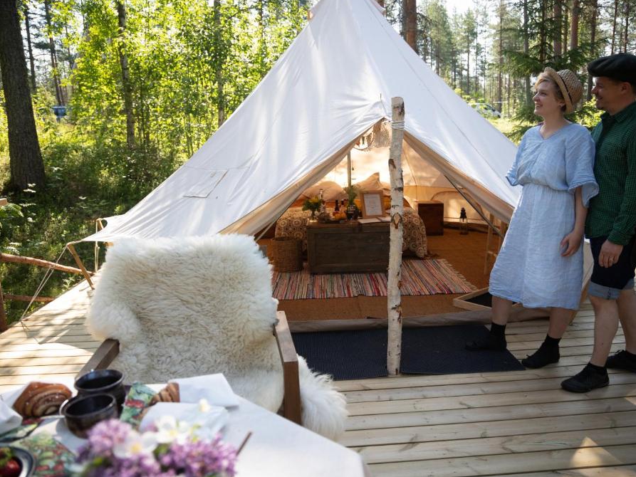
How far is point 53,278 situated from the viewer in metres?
6.29

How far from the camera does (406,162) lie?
6.15 metres

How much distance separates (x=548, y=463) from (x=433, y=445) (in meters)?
0.46

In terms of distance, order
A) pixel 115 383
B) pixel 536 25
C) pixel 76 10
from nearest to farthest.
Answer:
pixel 115 383 → pixel 536 25 → pixel 76 10

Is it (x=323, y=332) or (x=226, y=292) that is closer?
(x=226, y=292)

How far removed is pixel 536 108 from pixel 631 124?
18.3 inches

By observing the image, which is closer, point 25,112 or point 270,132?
point 270,132

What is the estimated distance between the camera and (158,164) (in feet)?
29.4

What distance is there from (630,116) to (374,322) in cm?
190

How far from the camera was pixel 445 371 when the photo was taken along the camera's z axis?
265cm

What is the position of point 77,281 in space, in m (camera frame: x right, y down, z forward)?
(-3.12, 0.56, 6.18)

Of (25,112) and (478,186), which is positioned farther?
(25,112)

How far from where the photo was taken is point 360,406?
235cm

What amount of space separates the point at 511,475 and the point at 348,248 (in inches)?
116

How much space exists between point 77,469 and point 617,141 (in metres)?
2.44

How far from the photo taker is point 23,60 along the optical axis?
7.06 metres

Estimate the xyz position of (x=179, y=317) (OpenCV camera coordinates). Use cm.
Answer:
(-58, 33, 199)

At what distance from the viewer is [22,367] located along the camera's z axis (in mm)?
2927

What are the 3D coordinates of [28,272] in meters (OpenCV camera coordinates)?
(-3.88, 0.45, 6.41)

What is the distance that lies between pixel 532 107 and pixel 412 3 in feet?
8.39

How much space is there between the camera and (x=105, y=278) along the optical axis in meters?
1.96

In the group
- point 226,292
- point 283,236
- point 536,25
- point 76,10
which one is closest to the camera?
point 226,292

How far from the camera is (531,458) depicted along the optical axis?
75.7 inches
